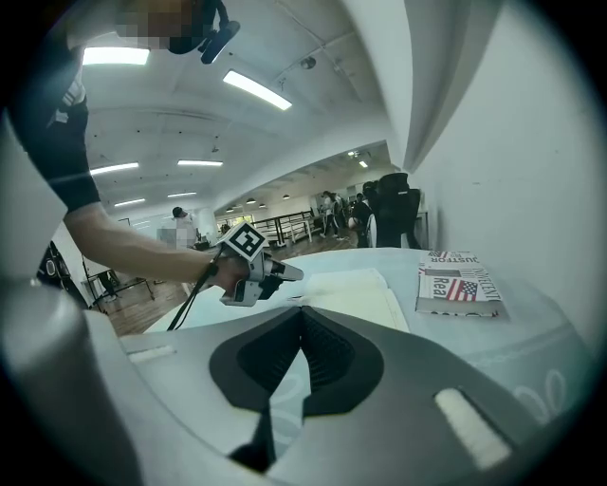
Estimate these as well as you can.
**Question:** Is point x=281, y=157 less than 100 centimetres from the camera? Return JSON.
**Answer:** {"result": false}

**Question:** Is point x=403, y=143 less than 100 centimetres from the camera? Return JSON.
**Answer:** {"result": false}

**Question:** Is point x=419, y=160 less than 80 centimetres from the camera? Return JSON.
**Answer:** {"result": false}

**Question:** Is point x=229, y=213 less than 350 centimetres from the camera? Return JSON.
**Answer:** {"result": false}

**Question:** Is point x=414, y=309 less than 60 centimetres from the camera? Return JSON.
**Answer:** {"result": true}

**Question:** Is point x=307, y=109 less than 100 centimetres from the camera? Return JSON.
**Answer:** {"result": false}

